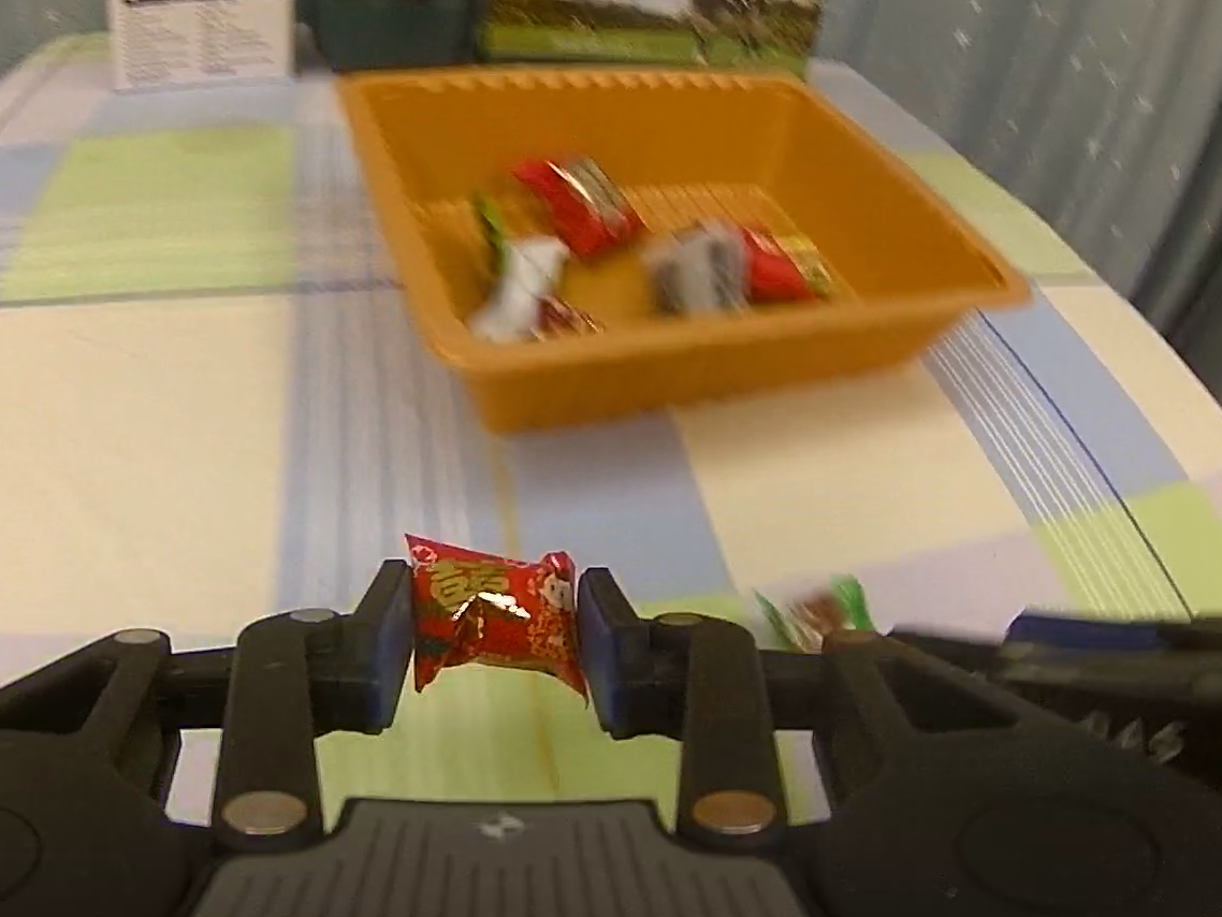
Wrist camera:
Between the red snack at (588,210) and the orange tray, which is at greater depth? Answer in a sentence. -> Between the orange tray and the red snack at (588,210), the one that lies farther from the camera is the orange tray.
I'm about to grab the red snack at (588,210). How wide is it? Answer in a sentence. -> The true width of the red snack at (588,210) is 35 mm.
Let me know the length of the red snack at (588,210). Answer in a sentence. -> A ruler laid along the red snack at (588,210) would read about 50 mm.
